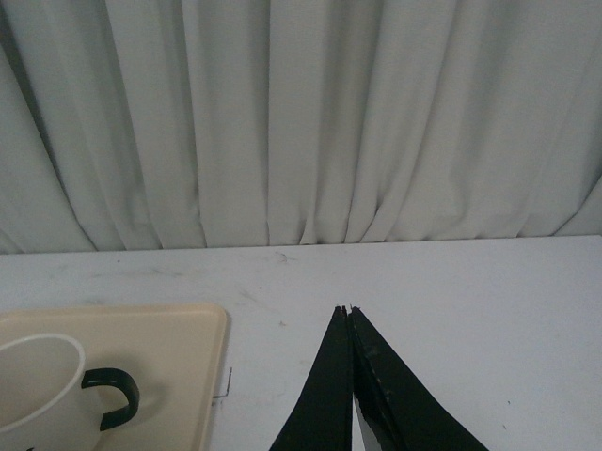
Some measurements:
The camera is separated from point (26, 70) by 442 millimetres.
The camera is separated from point (327, 241) by 619 millimetres.
The camera is separated from point (340, 381) by 70 millimetres.
The camera is separated from point (413, 311) by 486 millimetres.
The camera is separated from point (419, 350) by 430 millimetres.
The camera is separated from point (147, 197) by 528 millimetres.
Relative to the camera, point (243, 208) sits at a depth of 555 millimetres.
Measured in 3D, the distance from point (419, 350) to point (340, 381) is 398 millimetres.
